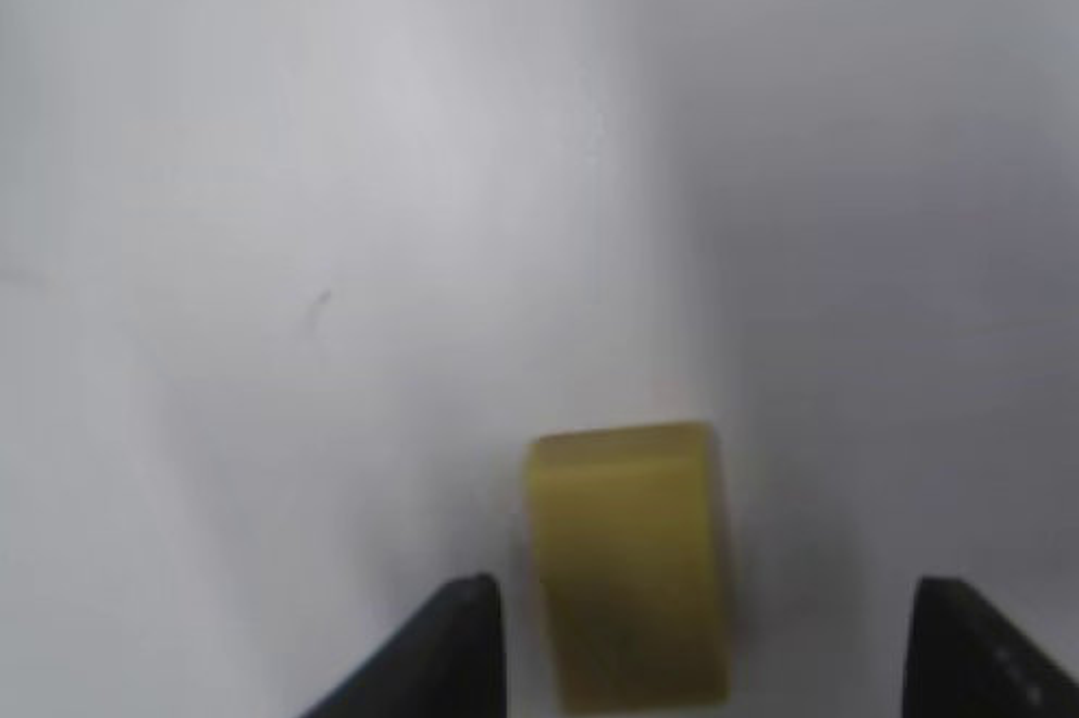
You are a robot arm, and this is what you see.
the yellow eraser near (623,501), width Side to side, the width of the yellow eraser near (623,501) is about 0.8 inches.
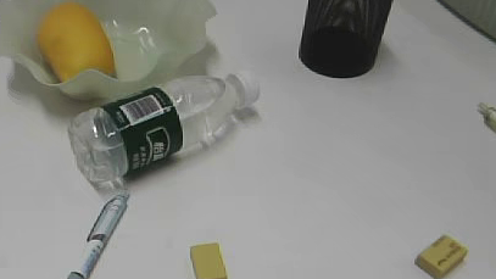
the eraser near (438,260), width Side to side, the width of the eraser near (438,260) is about 0.9 inches.
